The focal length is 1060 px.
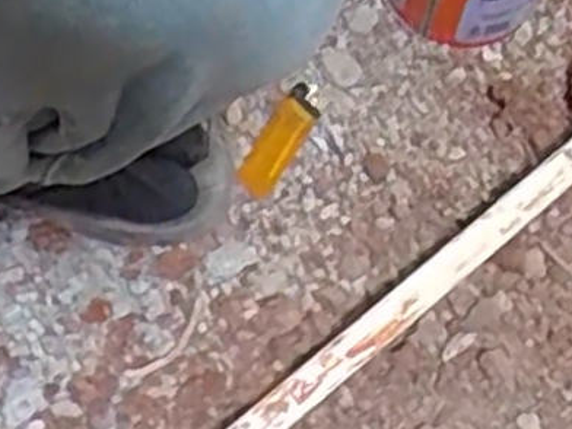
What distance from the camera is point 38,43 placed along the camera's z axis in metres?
0.23

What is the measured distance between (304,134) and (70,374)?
0.631 feet

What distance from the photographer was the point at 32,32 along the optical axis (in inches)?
8.90

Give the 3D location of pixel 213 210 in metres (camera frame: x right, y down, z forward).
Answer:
(-0.042, -0.002, 0.612)

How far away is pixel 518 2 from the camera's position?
61.4 centimetres

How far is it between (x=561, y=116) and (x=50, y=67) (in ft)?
1.48

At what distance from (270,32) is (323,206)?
0.37 metres

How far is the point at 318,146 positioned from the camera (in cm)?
62.8

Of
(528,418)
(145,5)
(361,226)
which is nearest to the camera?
(145,5)

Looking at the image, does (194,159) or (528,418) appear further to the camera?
(194,159)

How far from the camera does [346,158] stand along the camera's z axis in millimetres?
623

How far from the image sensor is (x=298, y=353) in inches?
22.71

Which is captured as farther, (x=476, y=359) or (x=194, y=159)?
(x=194, y=159)

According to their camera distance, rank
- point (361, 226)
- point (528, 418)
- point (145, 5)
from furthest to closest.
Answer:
point (361, 226)
point (528, 418)
point (145, 5)

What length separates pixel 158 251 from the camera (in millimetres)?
607

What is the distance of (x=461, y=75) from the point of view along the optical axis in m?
0.65

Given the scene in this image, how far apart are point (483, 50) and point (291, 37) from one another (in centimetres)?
41.0

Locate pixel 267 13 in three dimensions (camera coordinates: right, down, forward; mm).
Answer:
(-4, -46, 243)

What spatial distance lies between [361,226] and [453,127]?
0.281 feet

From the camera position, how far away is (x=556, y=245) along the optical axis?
0.60 metres

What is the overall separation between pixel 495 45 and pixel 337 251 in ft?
0.53

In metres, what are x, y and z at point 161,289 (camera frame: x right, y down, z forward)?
(-0.071, 0.043, 0.599)
